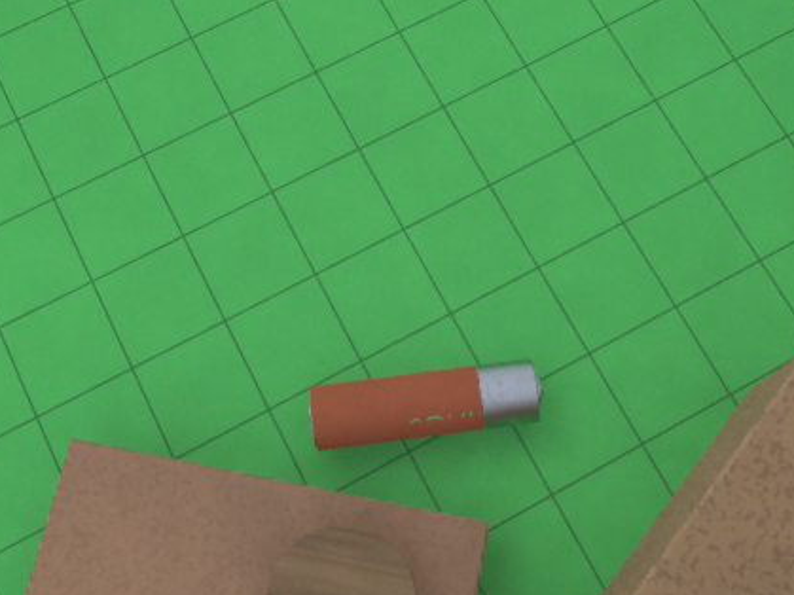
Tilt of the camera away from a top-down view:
15 degrees
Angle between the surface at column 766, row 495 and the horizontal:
0 degrees
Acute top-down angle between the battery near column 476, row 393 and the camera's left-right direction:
7 degrees
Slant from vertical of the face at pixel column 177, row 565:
90 degrees
